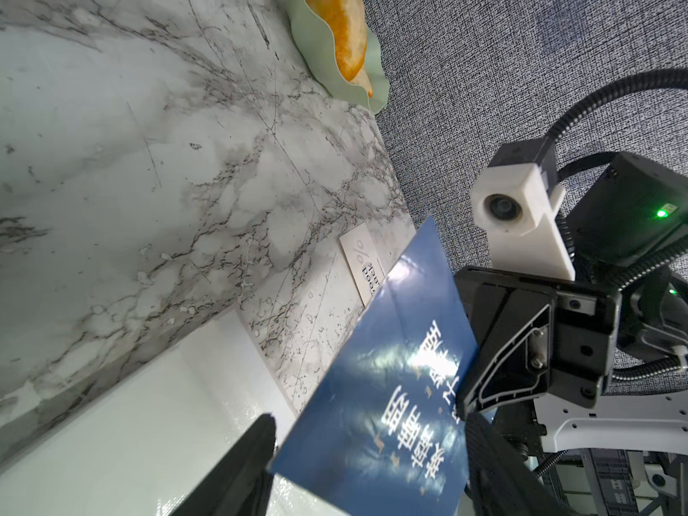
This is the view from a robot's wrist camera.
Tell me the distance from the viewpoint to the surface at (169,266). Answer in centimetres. around 18.7cm
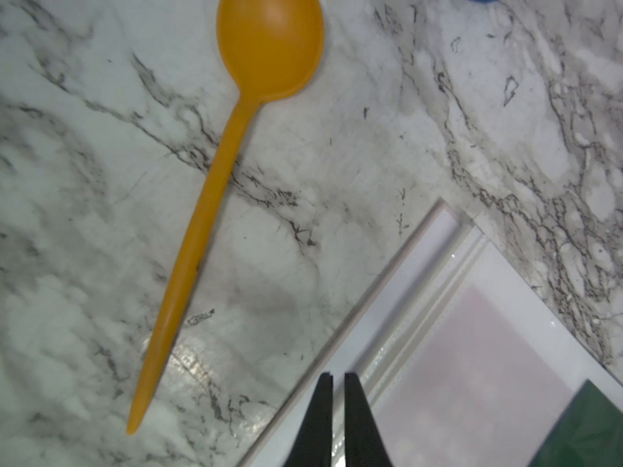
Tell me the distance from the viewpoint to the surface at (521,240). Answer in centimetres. around 12.8cm
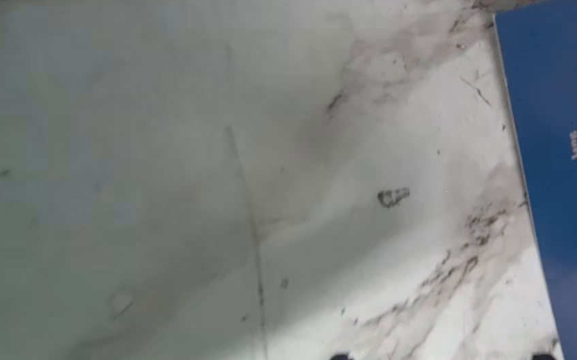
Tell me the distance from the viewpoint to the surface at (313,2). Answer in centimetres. around 10.5cm
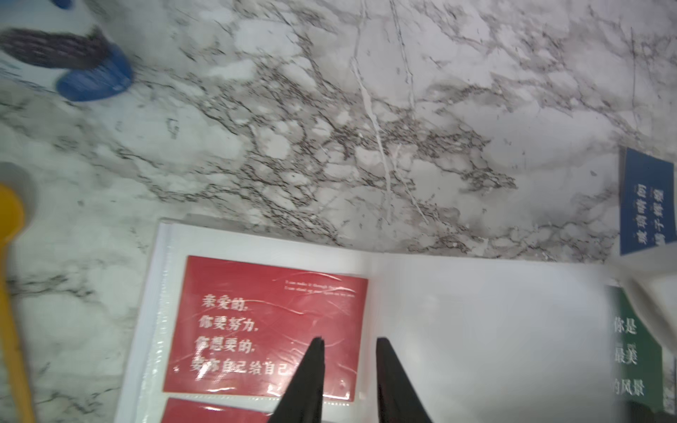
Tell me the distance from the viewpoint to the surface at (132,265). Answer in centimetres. around 17.6cm
